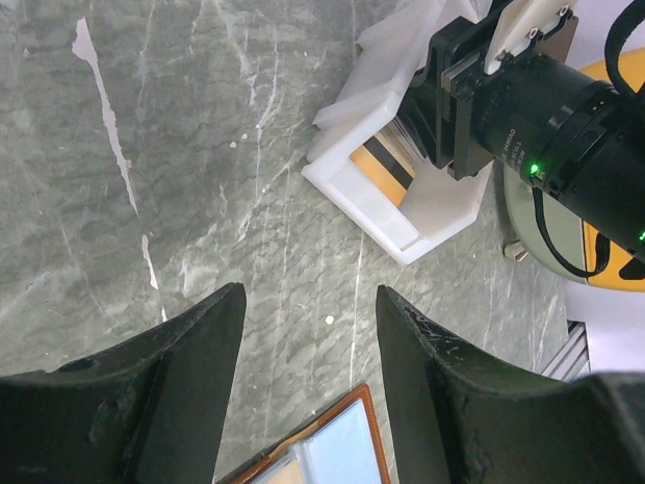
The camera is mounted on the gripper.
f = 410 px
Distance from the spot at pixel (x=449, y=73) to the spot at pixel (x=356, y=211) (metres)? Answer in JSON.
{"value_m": 0.112}
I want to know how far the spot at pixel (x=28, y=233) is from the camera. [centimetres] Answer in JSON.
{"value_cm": 18.9}
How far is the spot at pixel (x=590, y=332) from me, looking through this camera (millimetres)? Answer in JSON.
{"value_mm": 691}
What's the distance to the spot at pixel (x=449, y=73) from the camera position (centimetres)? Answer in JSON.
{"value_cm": 20.4}
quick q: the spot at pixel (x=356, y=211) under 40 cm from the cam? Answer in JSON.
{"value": true}
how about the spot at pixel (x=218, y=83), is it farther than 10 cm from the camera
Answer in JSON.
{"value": true}
